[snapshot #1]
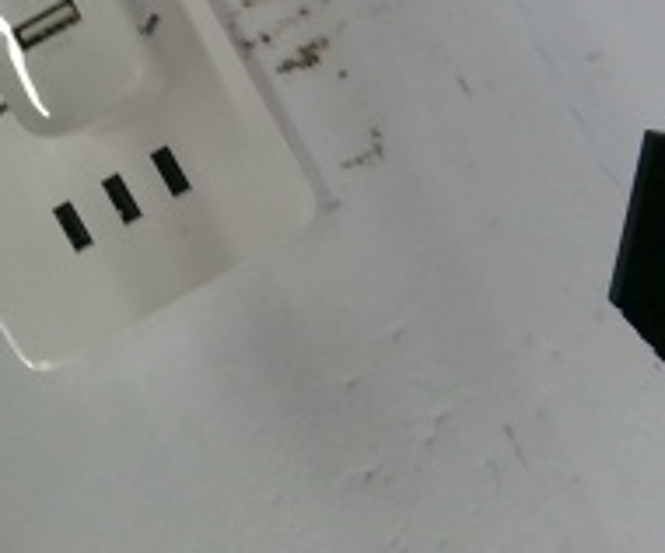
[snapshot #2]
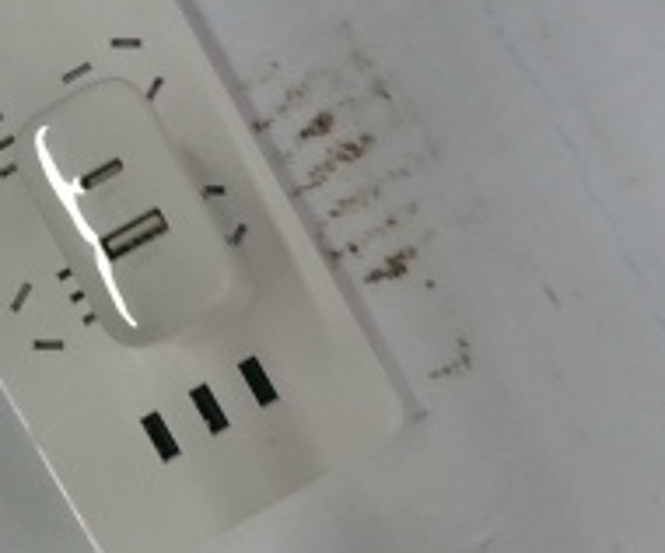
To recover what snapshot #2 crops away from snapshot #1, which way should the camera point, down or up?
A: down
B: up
A: down

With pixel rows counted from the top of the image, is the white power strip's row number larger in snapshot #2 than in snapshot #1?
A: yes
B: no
A: yes

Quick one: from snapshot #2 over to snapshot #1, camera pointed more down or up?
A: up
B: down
B: down

